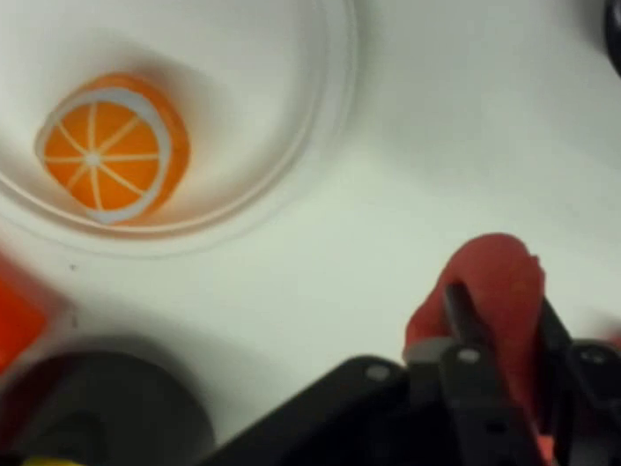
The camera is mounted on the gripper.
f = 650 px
The orange-slice plushie has a depth from the camera of 9.1 inches.
The span of the orange-slice plushie from edge to edge is 1.9 inches.
